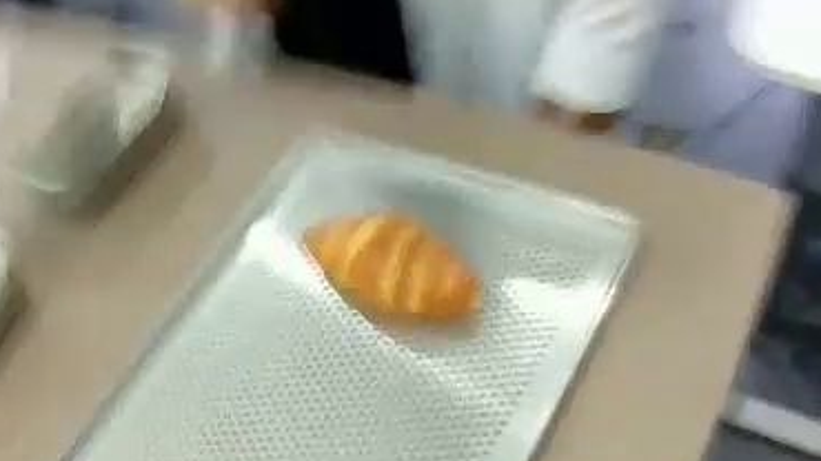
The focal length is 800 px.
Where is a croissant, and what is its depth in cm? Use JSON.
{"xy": [380, 260], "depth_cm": 56.3}
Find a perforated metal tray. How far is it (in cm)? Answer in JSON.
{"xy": [325, 459], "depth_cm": 53.4}
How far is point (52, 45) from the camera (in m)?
0.946
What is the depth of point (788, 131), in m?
1.722
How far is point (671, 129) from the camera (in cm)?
179.9
